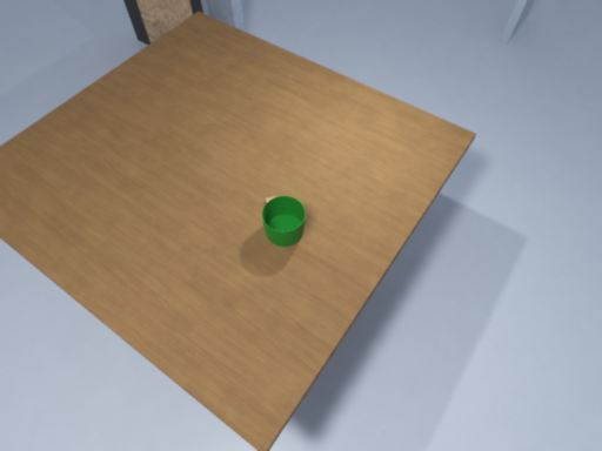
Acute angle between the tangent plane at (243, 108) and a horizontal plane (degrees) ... 0 deg
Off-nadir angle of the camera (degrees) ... 33 deg
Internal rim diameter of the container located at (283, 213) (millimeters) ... 104 mm
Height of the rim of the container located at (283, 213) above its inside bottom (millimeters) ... 76 mm
